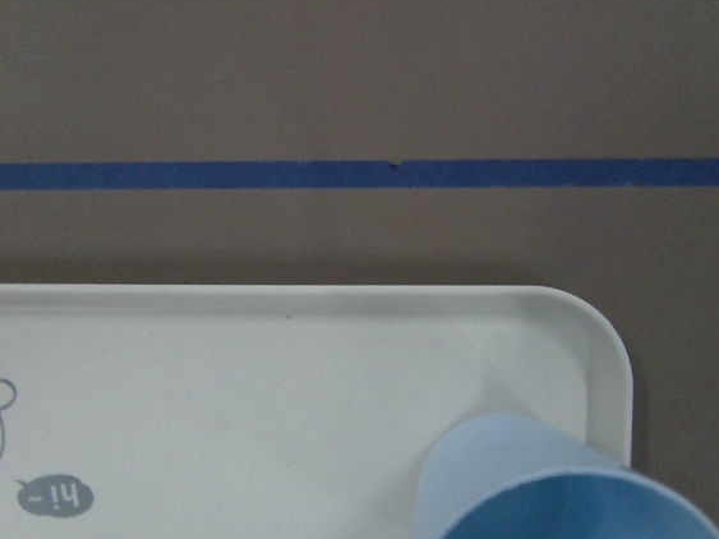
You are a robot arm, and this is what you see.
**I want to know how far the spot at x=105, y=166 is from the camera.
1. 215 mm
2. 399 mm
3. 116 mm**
1

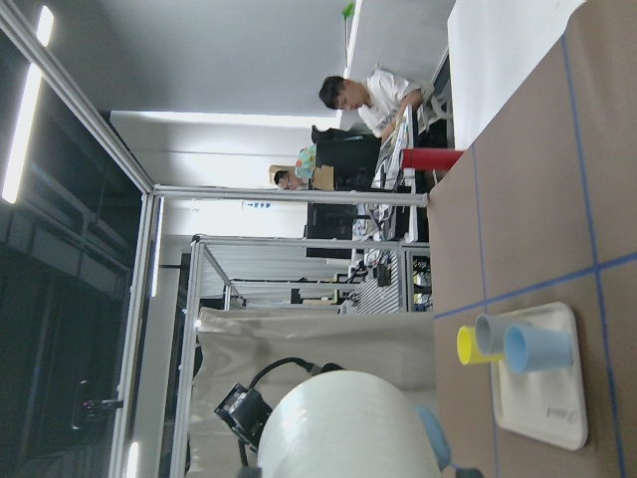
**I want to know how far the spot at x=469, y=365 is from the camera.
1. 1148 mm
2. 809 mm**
1

